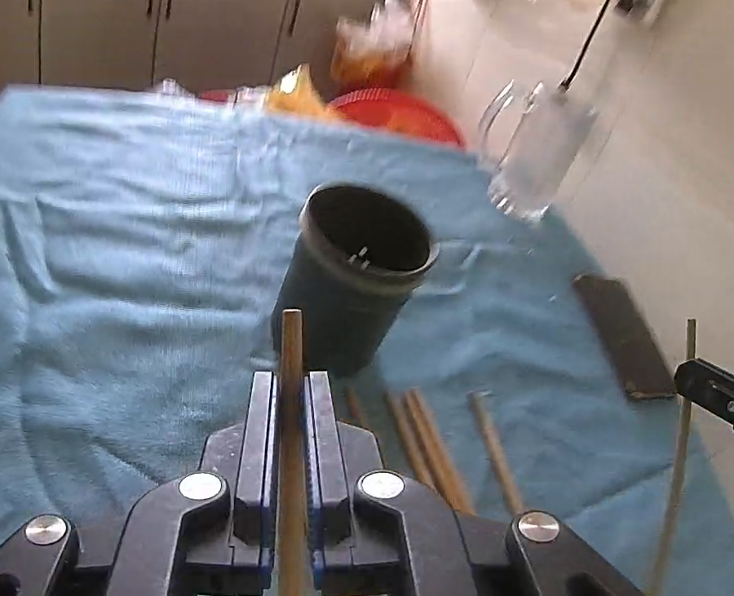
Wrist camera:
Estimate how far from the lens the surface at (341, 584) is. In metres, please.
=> About 0.070 metres
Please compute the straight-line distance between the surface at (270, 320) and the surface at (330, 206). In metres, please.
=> About 0.095 metres
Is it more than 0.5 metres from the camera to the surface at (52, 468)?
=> No
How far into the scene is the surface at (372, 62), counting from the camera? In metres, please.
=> About 1.219 metres
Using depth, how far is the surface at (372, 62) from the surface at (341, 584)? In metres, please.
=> About 1.325 metres
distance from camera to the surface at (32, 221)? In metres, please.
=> About 0.323 metres
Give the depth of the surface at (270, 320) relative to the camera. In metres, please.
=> About 0.345 metres
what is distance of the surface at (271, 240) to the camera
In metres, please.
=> About 0.404 metres
